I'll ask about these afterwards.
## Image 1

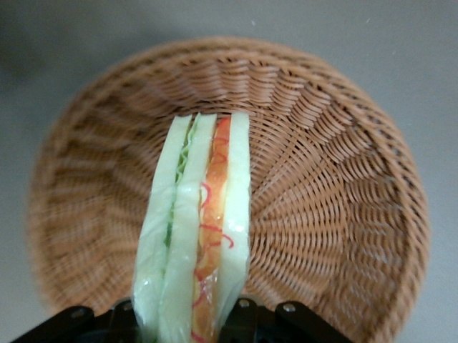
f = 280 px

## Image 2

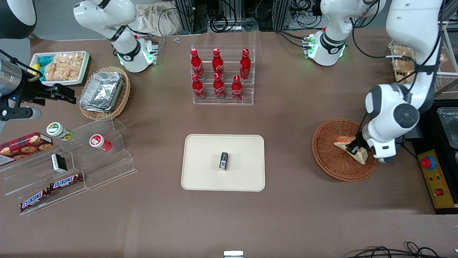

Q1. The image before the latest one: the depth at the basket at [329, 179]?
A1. Approx. 22.8 centimetres

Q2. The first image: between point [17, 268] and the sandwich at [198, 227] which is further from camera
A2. Point [17, 268]

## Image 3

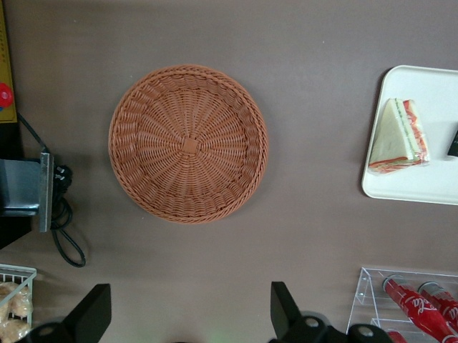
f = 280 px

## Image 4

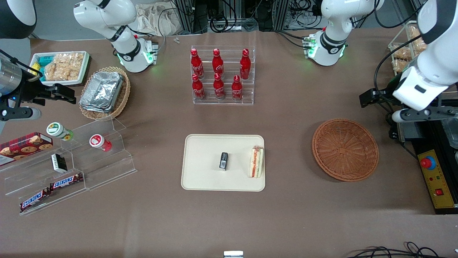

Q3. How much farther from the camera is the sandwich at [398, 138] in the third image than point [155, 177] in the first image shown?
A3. 34.8 centimetres

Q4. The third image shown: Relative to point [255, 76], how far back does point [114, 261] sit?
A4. Approx. 8.4 centimetres

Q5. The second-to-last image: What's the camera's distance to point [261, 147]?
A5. Approx. 51.3 centimetres

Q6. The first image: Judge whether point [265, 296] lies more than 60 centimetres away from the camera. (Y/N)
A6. N

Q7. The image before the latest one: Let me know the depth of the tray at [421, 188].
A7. Approx. 58.4 centimetres

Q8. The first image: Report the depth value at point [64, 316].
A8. Approx. 10.0 centimetres

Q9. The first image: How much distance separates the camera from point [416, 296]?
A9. Approx. 19.5 centimetres

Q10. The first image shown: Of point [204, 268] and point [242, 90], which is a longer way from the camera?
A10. Point [242, 90]

